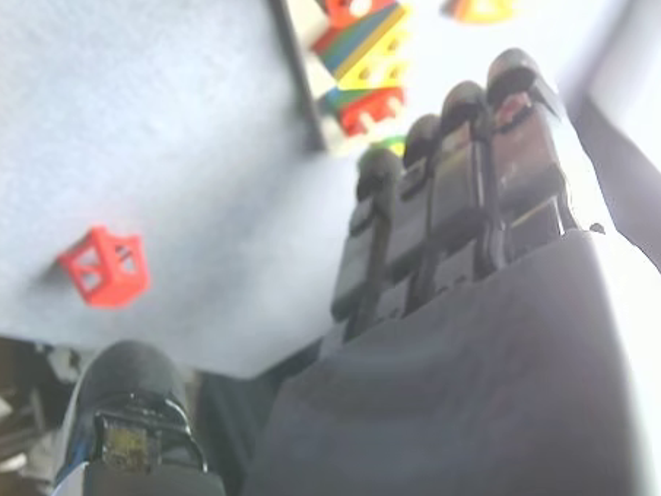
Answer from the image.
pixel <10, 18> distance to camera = 172mm
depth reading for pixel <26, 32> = 179mm
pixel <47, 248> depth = 272mm
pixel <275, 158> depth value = 307mm
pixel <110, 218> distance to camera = 278mm
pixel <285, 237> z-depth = 394mm
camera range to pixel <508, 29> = 321mm
